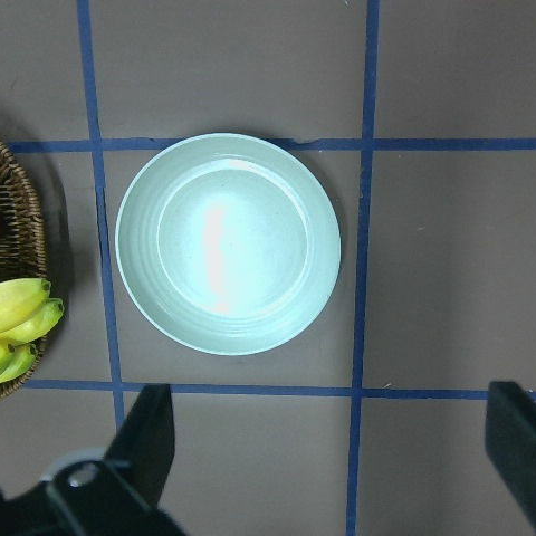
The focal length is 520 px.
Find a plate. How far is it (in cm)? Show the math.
Pixel: (229, 231)
Opposite edges: (115, 243), (340, 243)
Apparent size = 340 - 115 = 225 px
Physical size ≈ 19.7 cm
Distance from the camera = focal length × physical size / apparent size = 520 × 19.7 / 225 = 45.5 cm
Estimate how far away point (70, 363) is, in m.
0.518
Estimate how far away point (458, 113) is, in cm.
43.9
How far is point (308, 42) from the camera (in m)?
0.432
